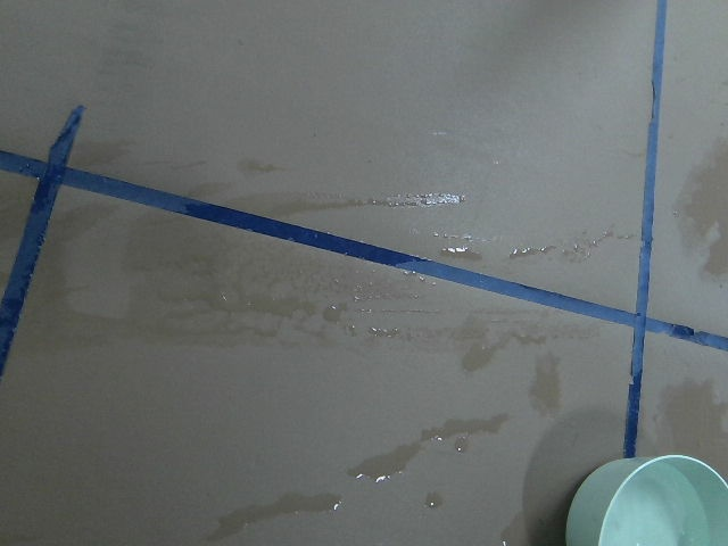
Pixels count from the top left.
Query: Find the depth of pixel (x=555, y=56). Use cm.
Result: ~39.4cm
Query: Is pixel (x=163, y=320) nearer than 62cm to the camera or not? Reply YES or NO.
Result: YES
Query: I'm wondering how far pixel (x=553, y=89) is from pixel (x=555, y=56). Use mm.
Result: ~27mm
